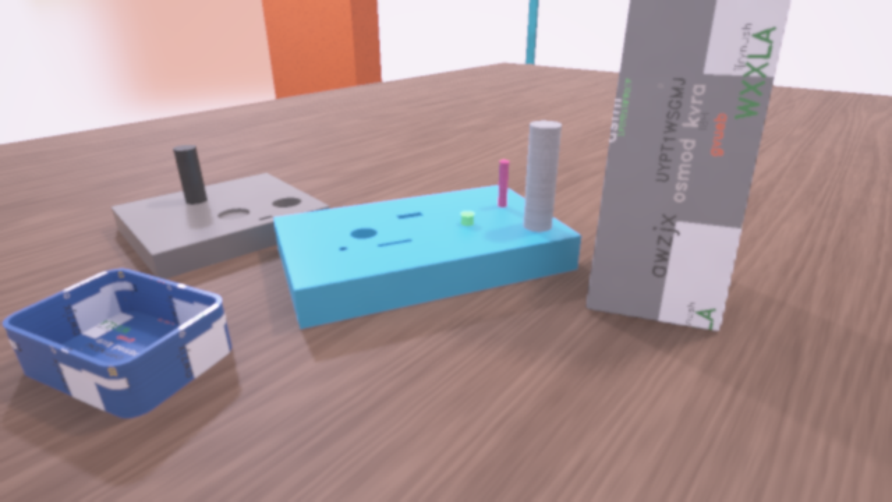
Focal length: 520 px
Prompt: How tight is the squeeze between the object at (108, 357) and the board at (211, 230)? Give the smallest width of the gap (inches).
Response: 1.4 inches

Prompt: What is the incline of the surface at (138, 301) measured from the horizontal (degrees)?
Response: 90 deg

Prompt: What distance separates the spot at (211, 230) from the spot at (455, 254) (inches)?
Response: 6.7 inches

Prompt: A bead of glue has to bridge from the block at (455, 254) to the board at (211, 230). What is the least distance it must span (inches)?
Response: 0.3 inches

